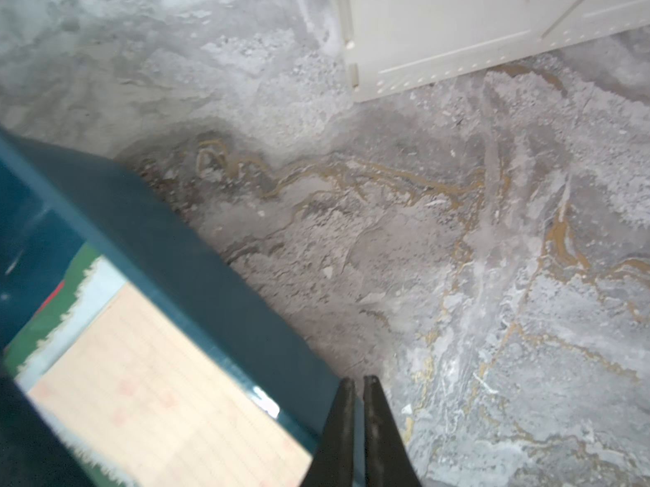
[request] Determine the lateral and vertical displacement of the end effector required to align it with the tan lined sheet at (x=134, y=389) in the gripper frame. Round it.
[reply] 12 cm to the left, 4 cm down
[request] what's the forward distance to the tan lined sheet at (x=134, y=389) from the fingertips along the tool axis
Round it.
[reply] approx. 3 cm
